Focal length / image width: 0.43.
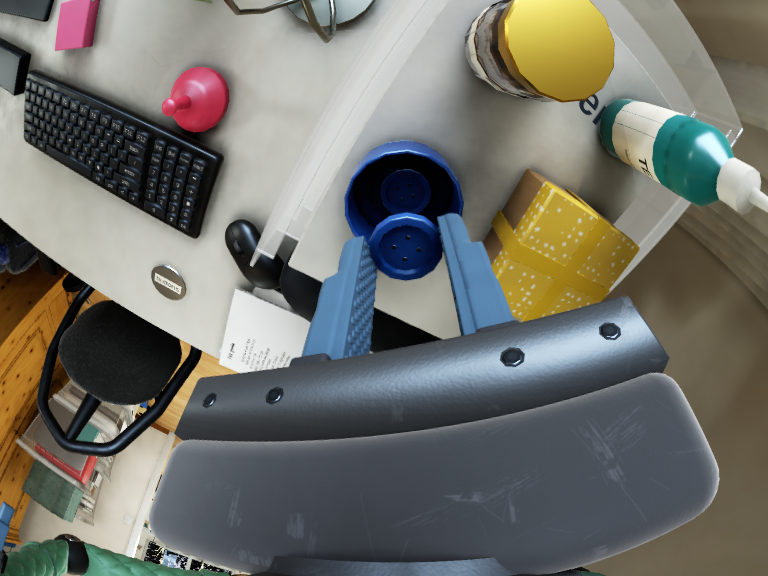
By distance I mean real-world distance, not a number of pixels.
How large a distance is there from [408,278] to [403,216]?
1.25 inches

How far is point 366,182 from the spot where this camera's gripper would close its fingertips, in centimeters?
8.3

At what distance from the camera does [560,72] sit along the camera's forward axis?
102mm

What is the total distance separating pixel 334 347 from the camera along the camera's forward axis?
95 millimetres

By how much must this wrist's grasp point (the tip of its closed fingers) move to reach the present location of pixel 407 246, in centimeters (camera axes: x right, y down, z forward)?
(0.1, 0.2, -0.3)

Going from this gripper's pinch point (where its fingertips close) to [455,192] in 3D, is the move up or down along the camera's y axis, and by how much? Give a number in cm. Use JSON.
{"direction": "up", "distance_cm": 4.2}

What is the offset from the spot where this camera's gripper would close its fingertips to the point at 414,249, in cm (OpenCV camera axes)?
(0.4, 0.3, -0.2)

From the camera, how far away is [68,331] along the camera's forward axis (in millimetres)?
634

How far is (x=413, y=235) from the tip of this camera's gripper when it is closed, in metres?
0.008

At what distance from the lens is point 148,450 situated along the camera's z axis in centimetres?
232.9

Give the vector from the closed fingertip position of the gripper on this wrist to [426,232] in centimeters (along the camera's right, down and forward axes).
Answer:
(0.8, -0.4, -1.0)

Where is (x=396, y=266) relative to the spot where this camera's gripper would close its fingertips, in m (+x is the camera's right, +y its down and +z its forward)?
(-0.004, 0.010, 0.003)

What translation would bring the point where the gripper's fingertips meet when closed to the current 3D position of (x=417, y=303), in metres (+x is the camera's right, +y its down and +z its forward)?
(0.018, 0.033, 0.126)

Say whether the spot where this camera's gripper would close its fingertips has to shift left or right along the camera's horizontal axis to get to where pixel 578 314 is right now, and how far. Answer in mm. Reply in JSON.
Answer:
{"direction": "right", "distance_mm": 30}

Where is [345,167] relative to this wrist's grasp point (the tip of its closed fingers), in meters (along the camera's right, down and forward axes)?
(-0.036, -0.060, 0.058)

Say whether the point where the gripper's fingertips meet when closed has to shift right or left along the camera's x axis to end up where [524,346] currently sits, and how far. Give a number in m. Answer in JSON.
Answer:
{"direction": "right", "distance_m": 0.017}

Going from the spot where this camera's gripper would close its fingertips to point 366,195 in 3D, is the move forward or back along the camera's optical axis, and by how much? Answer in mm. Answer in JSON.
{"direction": "forward", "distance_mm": 68}

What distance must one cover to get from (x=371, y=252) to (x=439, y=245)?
0.101 feet

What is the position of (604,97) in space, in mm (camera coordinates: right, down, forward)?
(152, -131, 164)
